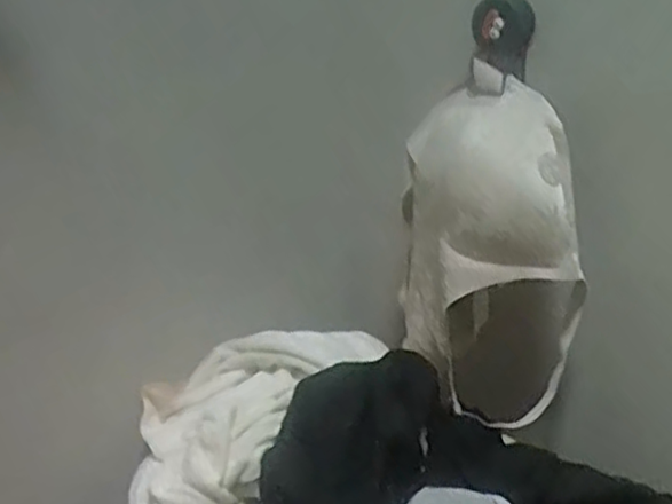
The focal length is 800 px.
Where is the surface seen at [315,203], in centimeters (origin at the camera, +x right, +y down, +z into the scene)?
(-2.7, -6.4, 104.1)

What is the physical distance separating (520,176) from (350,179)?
1.184 feet

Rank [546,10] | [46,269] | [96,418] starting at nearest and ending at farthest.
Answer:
[546,10], [46,269], [96,418]

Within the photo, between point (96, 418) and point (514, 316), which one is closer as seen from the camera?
point (514, 316)

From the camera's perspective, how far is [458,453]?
0.825 m

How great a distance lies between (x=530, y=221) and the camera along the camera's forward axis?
2.409 ft

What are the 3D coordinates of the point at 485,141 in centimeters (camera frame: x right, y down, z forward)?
(13.8, -10.2, 73.4)

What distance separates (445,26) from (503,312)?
36.2cm

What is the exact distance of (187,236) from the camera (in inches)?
36.52

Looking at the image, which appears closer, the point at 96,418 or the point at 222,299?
the point at 96,418

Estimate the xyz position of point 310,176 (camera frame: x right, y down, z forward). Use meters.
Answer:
(-0.031, -0.093, 0.993)

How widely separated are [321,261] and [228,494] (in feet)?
1.472

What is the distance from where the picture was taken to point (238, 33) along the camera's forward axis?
0.658m

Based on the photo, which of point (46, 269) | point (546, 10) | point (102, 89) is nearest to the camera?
point (102, 89)

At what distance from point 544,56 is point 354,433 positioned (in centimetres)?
41.2

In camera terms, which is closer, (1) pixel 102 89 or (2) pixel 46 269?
(1) pixel 102 89

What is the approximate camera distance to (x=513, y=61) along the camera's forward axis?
0.788m

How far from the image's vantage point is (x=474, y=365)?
0.854 meters

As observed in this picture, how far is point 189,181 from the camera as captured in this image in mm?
823

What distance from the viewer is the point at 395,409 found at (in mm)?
799

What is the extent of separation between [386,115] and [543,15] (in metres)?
0.290

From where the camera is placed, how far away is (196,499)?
0.736 metres

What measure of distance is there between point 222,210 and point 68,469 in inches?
14.05
